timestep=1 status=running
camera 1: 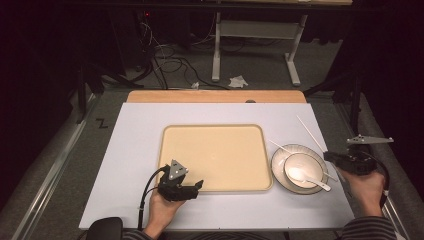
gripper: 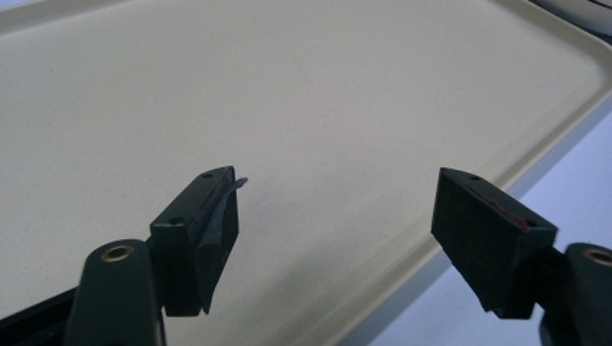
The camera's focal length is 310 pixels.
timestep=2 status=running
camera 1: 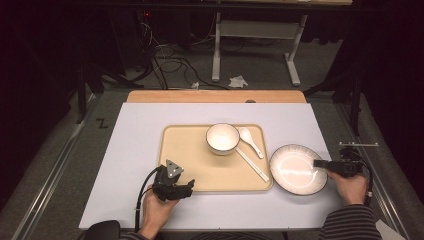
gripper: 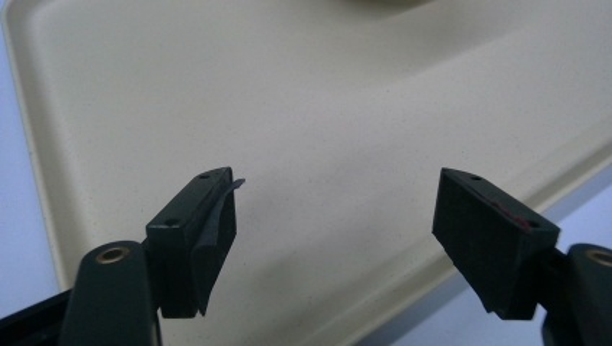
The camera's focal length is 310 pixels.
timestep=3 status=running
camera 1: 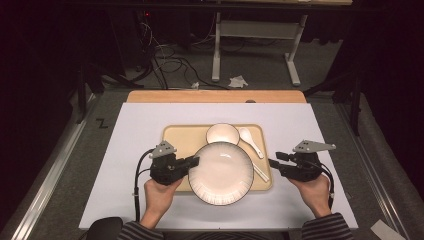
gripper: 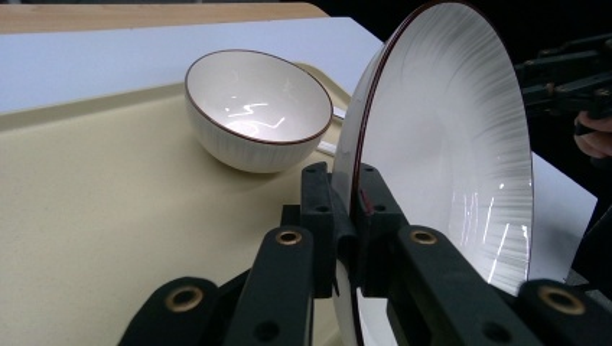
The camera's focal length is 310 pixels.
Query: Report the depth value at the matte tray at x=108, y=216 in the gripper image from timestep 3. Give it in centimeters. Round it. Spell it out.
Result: twenty-four centimetres
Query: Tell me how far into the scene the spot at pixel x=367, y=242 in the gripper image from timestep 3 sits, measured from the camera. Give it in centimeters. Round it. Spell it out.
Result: eight centimetres
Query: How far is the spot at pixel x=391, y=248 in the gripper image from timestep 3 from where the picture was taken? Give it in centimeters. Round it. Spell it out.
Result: eight centimetres
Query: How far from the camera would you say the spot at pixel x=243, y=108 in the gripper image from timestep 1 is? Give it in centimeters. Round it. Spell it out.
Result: twenty-three centimetres
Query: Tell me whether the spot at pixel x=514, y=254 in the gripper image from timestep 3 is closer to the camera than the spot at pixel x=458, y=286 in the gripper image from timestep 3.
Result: no
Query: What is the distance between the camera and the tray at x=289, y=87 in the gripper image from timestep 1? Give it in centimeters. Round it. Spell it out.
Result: twenty-five centimetres
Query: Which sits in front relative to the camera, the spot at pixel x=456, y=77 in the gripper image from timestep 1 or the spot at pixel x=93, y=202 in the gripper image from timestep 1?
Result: the spot at pixel x=93, y=202 in the gripper image from timestep 1
